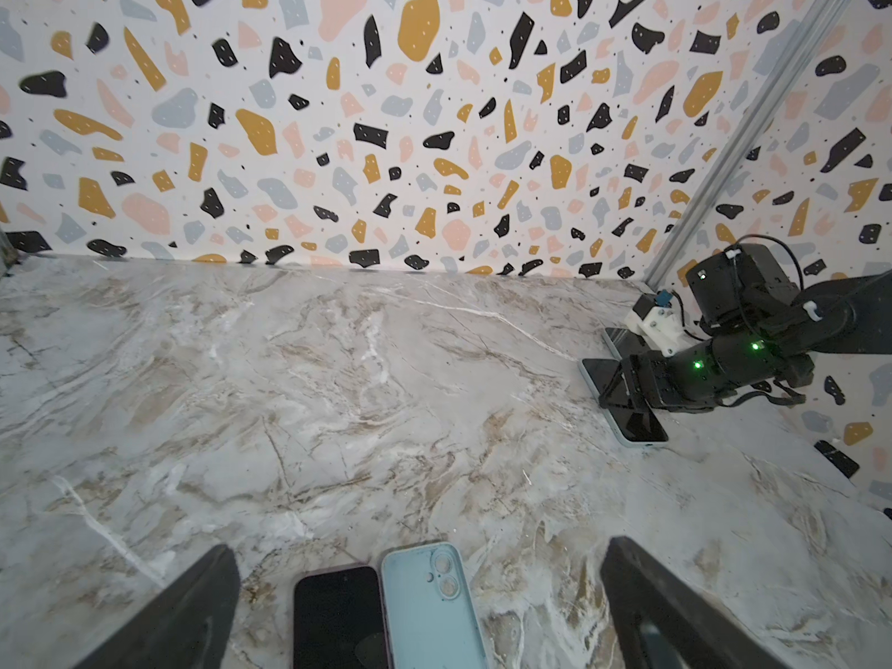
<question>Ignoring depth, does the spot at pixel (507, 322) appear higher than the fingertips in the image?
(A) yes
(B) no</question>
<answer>A</answer>
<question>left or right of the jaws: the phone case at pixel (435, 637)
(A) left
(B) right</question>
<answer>B</answer>
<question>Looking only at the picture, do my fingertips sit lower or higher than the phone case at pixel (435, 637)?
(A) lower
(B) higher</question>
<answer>B</answer>
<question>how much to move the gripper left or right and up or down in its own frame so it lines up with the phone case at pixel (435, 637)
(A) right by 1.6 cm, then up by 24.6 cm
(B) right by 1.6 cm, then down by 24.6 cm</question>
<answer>B</answer>
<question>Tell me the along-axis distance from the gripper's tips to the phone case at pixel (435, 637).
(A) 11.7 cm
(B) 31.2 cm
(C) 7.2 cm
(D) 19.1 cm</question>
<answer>A</answer>
